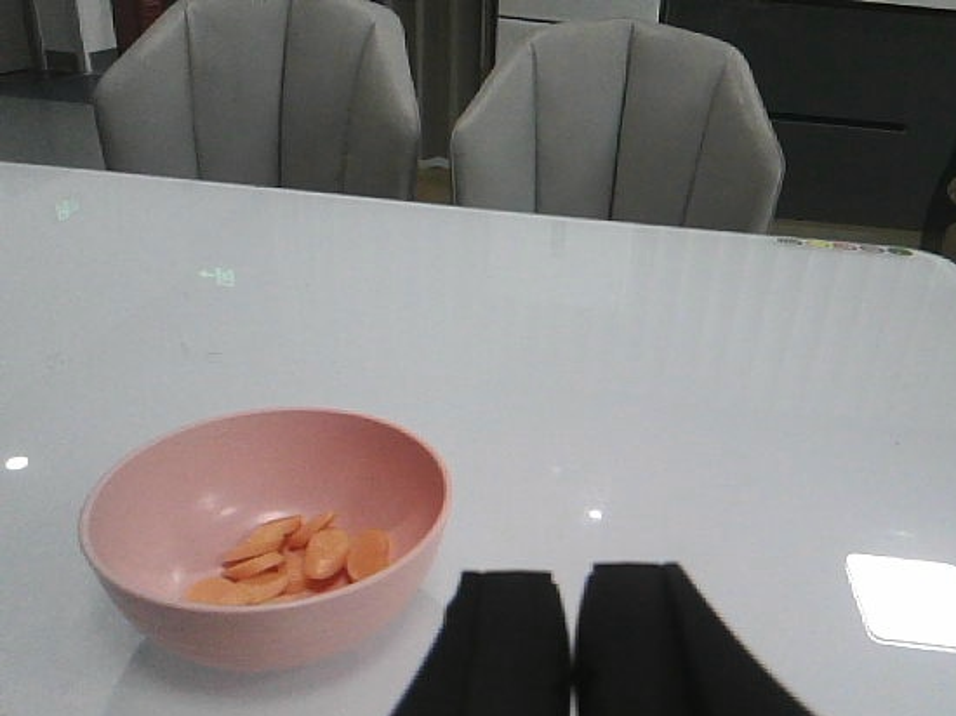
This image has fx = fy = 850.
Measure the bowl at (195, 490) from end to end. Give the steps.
Real size ~ 12.3 cm
Opposite edges: (80, 539), (438, 539)
Size in pixels = 438 - 80 = 358 px
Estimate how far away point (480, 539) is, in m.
0.414
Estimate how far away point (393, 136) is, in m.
1.255
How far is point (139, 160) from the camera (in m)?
1.288
